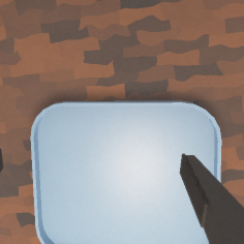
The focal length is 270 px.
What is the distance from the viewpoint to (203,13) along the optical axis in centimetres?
36.1

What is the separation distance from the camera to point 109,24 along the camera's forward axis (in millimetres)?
372

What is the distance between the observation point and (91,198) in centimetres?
42.8

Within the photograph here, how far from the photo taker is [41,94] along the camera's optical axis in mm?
401

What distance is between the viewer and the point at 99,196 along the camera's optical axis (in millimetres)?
427

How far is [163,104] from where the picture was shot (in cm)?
37.3

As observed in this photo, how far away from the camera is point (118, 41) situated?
0.377 meters

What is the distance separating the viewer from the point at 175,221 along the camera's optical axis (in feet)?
1.399

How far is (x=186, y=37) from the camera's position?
14.55 inches

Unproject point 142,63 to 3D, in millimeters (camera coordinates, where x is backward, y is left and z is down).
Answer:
(-381, -29, -86)
